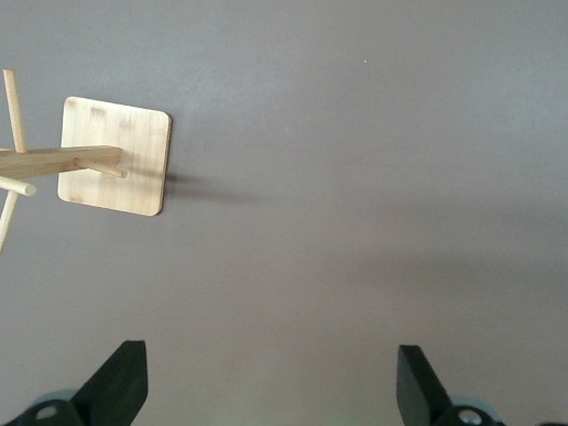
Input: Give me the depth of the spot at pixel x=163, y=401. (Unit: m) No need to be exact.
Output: 0.72 m
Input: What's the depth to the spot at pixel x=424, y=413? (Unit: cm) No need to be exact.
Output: 12 cm
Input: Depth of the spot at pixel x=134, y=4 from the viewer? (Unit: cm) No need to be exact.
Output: 62 cm
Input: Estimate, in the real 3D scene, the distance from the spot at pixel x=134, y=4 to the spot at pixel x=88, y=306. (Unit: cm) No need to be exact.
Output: 47 cm
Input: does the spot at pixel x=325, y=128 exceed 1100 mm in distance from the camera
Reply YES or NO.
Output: NO
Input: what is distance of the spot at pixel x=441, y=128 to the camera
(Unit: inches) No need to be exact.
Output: 24 in
